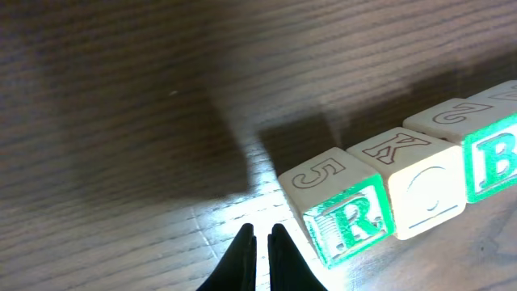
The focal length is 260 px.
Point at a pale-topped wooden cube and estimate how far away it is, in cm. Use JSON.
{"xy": [417, 161], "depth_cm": 8.9}
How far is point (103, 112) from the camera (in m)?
0.09
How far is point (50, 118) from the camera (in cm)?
8.8
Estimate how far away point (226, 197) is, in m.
0.11
